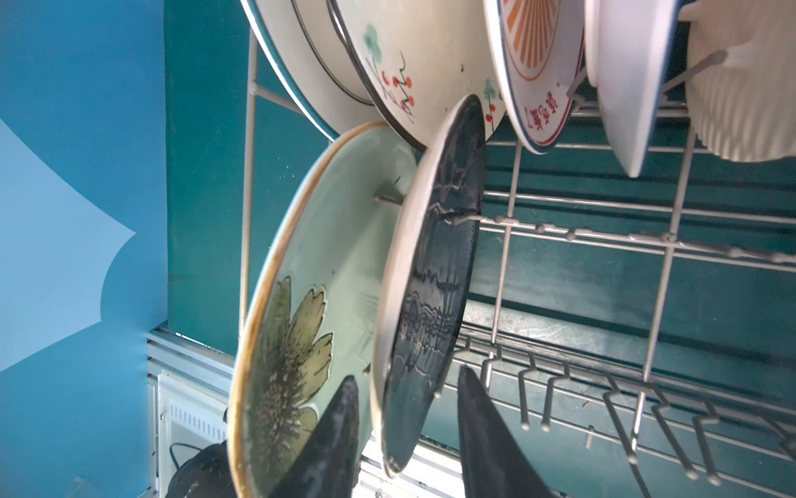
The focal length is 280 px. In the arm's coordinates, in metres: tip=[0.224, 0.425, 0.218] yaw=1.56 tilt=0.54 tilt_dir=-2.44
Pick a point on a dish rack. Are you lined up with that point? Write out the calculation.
Dish rack: pixel (722, 416)
Spot straight below the gripper: (397, 387)
Gap right in the picture: about 0.194 m
Gap up in the picture: about -0.099 m
Picture right, in the arm's axes = (cos(yaw), sin(yaw)) = (cos(1.56), sin(1.56)) = (0.011, 1.000)
Picture up, in the arm's axes = (-sin(yaw), cos(yaw)) = (-1.000, 0.011)
Move = gap right * picture right + gap up * picture up = 0.194 * (0.011, 1.000) + (-0.099) * (-1.000, 0.011) = (0.101, 0.193) m
Goal = tip + move = (0.224, 0.425) + (0.101, 0.193) = (0.325, 0.618) m
Distance to move = sqrt(0.101^2 + 0.193^2) = 0.218 m
Lined up (within 0.02 m)? 0.218 >= 0.02, so no
